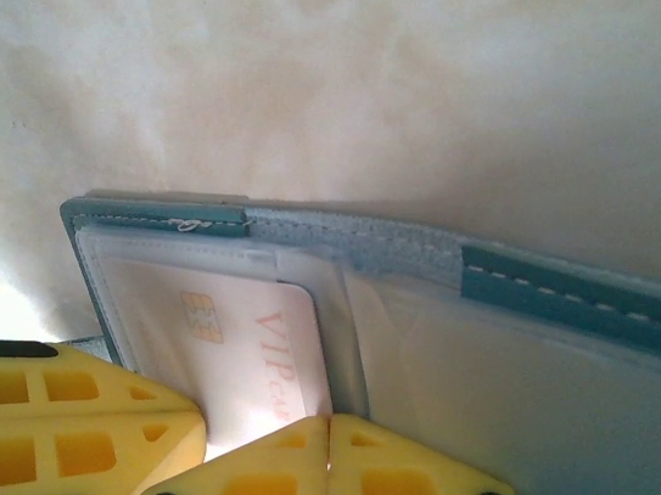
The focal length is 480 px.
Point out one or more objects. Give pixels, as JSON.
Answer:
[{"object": "clear pocket", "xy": [242, 327]}]

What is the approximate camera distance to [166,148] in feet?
0.303

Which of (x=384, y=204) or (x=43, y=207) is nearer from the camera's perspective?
(x=384, y=204)

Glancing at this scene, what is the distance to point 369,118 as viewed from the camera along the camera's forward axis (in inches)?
2.67

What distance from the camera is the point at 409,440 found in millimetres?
77

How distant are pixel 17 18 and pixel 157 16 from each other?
0.042m

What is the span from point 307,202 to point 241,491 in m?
0.046

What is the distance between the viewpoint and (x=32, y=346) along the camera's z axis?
10.6cm

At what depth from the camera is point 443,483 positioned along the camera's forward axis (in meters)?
0.065

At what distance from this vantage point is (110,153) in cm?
10.2

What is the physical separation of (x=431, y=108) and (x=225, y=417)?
8.0 cm

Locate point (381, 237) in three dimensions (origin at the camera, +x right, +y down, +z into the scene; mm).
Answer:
(8, -1, 72)

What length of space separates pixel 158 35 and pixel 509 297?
7.0 centimetres

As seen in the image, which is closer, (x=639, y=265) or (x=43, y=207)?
(x=639, y=265)

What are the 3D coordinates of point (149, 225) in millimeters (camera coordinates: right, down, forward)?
(-37, -5, 99)

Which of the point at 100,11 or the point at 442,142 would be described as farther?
the point at 100,11

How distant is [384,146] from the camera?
2.69 inches

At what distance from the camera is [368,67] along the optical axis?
0.065 meters
